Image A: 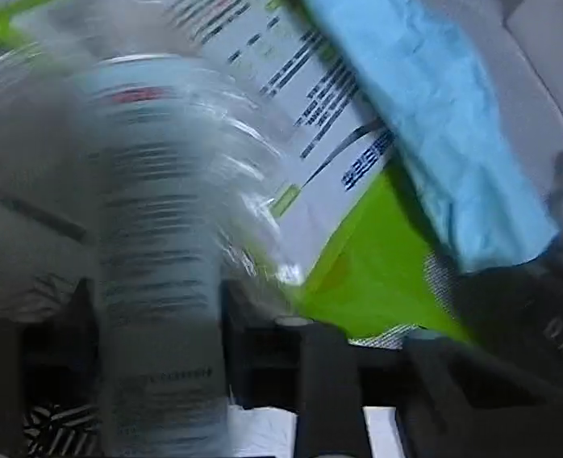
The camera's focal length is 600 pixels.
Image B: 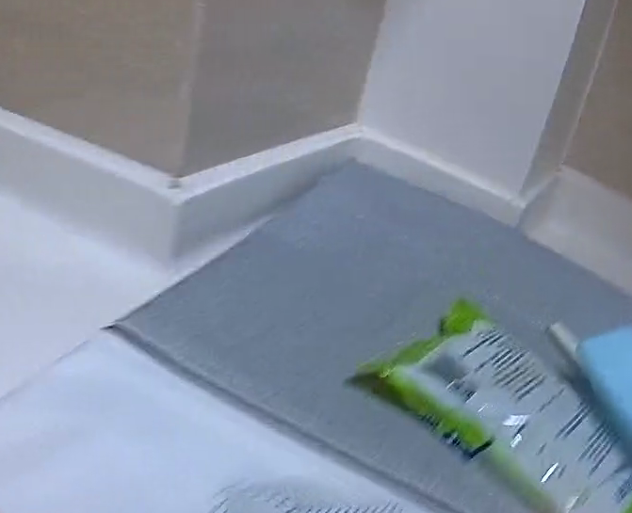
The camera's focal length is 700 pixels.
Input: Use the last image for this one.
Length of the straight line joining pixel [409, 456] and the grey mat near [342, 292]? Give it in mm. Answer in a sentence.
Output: The distance separating pixel [409, 456] and the grey mat near [342, 292] is roughly 132 millimeters.
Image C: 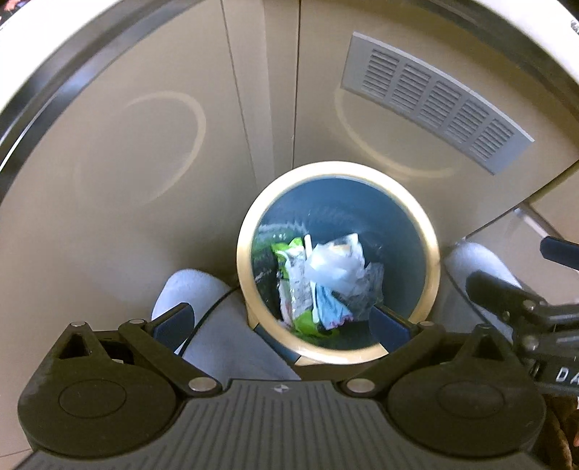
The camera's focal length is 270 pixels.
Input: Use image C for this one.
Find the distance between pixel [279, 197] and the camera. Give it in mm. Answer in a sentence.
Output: By my estimate, pixel [279, 197] is 385 millimeters from the camera.
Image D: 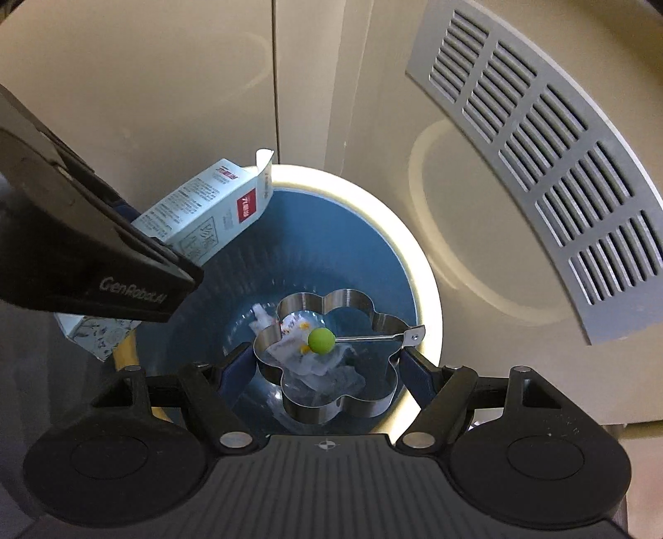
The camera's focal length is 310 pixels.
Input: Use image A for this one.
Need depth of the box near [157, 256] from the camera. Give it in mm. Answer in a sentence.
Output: From where the picture was taken, the box near [157, 256] is about 130 millimeters away.
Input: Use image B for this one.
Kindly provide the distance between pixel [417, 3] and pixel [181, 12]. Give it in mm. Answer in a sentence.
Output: Going straight from pixel [417, 3] to pixel [181, 12] covers 230 millimeters.
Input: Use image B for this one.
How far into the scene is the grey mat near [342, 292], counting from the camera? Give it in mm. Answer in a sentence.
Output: Seen from the camera, the grey mat near [342, 292] lies at a depth of 428 millimeters.
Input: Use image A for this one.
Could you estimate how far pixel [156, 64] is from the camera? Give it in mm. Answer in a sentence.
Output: Measured from the camera, pixel [156, 64] is 141 millimeters away.
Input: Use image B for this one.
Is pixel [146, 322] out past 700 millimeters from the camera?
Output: No
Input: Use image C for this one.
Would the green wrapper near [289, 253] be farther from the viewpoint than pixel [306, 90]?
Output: Yes
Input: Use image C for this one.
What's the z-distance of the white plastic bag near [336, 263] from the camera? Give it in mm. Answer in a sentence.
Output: The white plastic bag near [336, 263] lies at roughly 535 millimeters from the camera.
